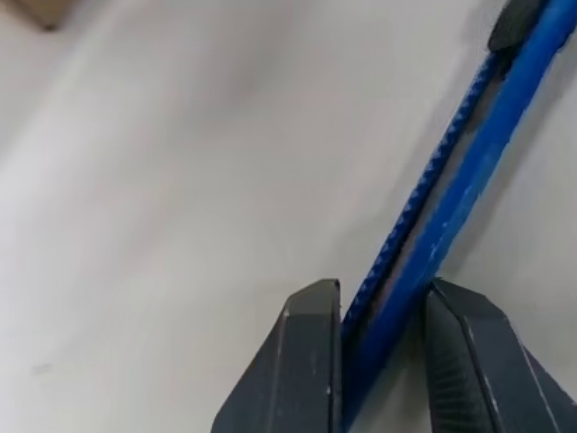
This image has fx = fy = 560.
estimated depth of the blue cutter at <458, 186> (cm) = 9
the spot at <80, 49> or the spot at <232, 241> in front = spot at <232, 241>
lens-to-spot at <41, 130> distance (cm) = 15
the spot at <360, 190> depth (cm) = 10
